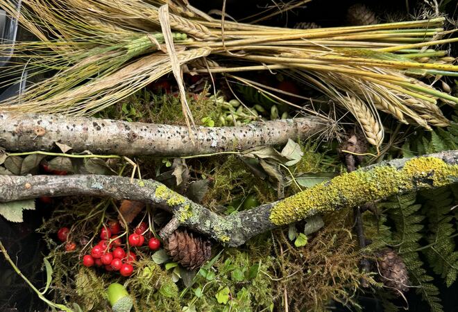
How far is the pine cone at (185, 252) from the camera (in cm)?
30.3
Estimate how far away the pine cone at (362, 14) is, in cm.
35.0
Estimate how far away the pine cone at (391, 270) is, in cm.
34.3
